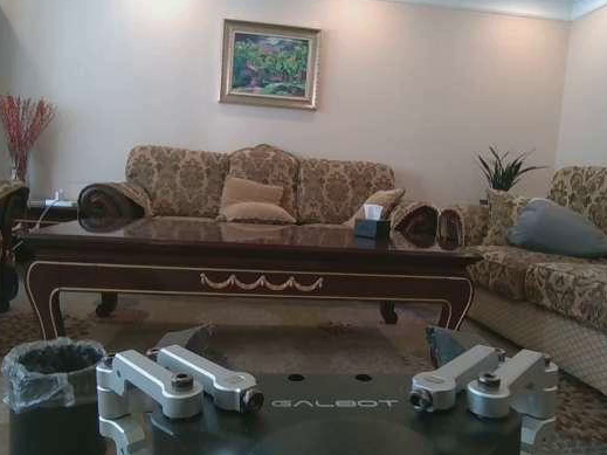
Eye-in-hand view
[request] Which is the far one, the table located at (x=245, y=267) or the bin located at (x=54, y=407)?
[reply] The table
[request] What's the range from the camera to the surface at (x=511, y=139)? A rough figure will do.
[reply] 4.1 metres
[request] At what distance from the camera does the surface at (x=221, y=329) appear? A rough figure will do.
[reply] 2.3 metres
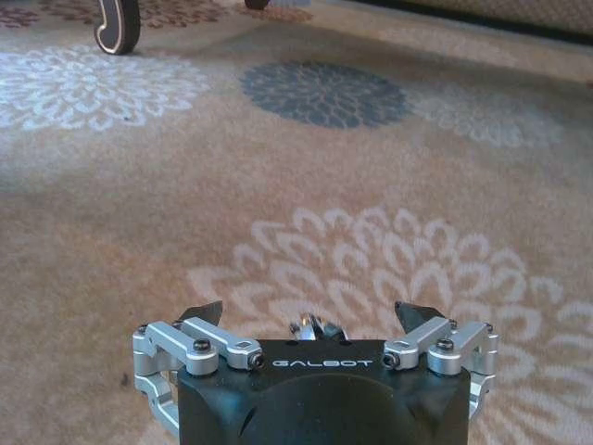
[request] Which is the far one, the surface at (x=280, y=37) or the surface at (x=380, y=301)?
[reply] The surface at (x=280, y=37)
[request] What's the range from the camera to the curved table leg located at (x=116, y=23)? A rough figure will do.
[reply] 0.8 metres
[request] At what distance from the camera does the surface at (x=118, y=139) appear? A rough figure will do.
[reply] 0.6 metres
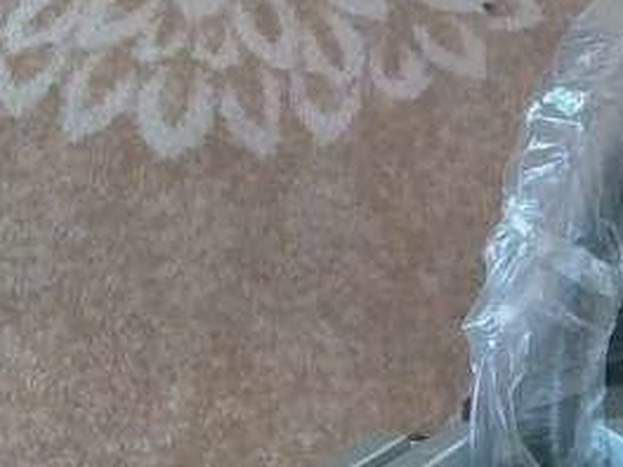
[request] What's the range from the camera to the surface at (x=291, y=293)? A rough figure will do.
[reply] 0.5 metres
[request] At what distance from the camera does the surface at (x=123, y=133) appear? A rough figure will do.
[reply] 0.5 metres
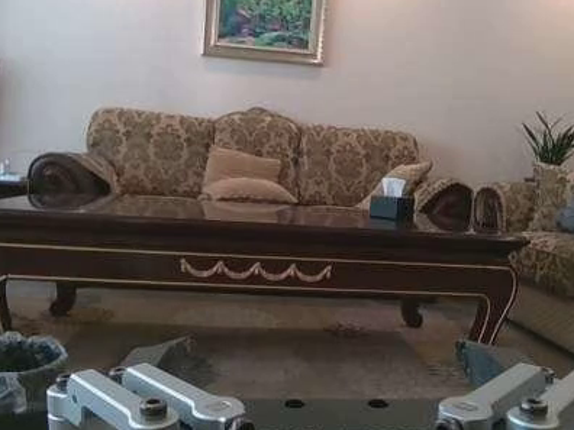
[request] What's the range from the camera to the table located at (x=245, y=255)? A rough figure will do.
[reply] 1.7 metres
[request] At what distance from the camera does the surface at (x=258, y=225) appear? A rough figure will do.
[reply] 1.7 metres
